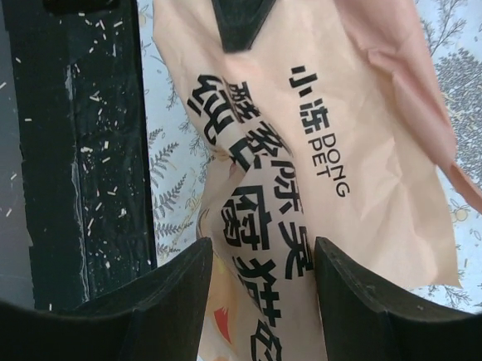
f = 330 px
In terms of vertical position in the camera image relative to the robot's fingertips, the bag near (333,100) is further up.
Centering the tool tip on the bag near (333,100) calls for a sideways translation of 0.031 metres to the right.
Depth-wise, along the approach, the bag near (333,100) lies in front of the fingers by 0.048 metres.
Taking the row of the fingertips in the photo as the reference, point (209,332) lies below it.
